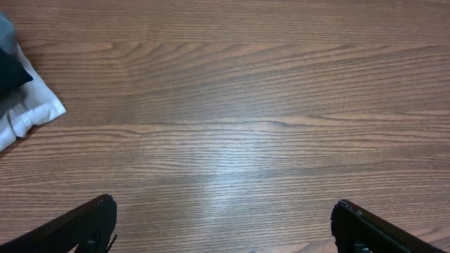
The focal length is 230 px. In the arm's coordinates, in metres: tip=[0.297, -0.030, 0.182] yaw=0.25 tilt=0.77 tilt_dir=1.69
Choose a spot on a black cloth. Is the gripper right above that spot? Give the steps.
Black cloth: at (15, 76)
Going straight down, the gripper lands at: (204, 201)
Error right in the image ≈ -0.182 m
Error up in the image ≈ 0.108 m
Image right, in the arm's axes = (cos(yaw), sin(yaw)) = (cos(0.25), sin(0.25)) = (0.969, 0.247)
Image up, in the arm's axes = (-sin(yaw), cos(yaw)) = (-0.247, 0.969)
Move = error right * image right + error up * image up = -0.182 * (0.969, 0.247) + 0.108 * (-0.247, 0.969) = (-0.203, 0.060) m
New position = tip + move = (0.297, -0.030) + (-0.203, 0.060) = (0.094, 0.030) m
Distance to move = sqrt((-0.203)^2 + 0.060^2) = 0.212 m
Lined up (within 0.02 m)? 0.212 >= 0.02, so no
